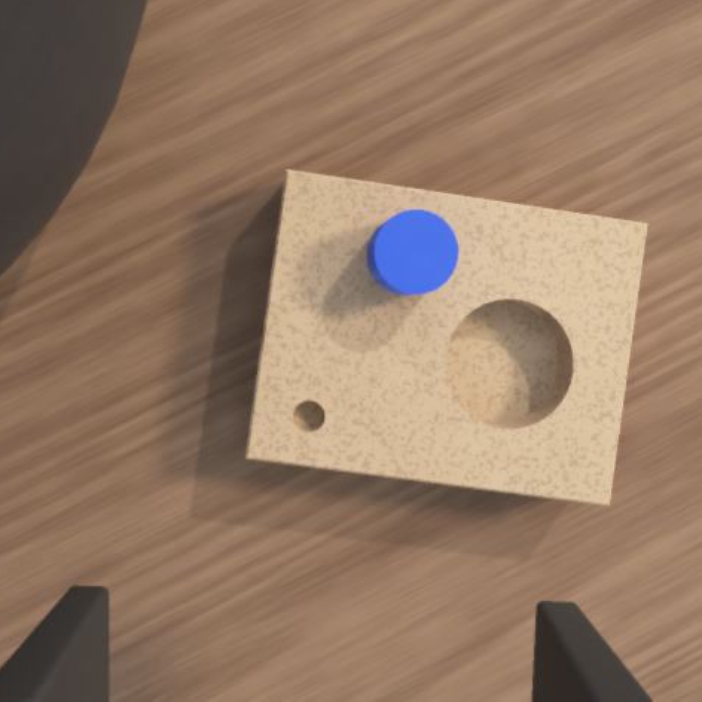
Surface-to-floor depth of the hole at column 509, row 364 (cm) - 0.8 cm
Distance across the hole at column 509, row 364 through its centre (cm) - 2.6 cm
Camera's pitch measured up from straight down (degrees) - 7°
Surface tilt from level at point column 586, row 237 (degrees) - 0°
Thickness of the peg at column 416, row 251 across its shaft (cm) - 1.5 cm
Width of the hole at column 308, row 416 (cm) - 0.6 cm
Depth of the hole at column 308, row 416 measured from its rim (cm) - 0.4 cm
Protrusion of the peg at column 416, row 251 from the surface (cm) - 1.1 cm
